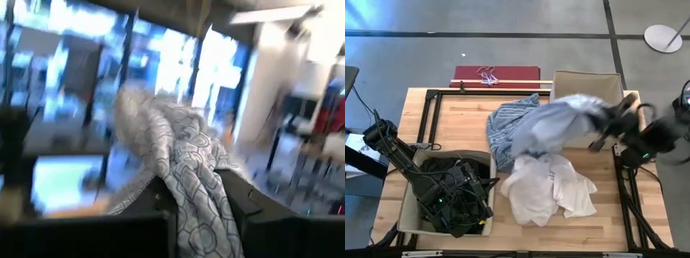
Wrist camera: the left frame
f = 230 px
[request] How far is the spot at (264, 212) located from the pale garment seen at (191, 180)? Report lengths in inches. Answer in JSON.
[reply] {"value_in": 0.9}
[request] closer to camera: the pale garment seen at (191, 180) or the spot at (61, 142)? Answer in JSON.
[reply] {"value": "pale garment seen at (191, 180)"}
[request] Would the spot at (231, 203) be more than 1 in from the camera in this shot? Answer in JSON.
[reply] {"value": true}
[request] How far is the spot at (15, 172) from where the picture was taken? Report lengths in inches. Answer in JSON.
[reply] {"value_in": 23.1}
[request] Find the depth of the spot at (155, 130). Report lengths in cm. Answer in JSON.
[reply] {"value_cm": 10.4}
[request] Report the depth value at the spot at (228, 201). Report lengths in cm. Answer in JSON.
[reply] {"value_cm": 7.0}
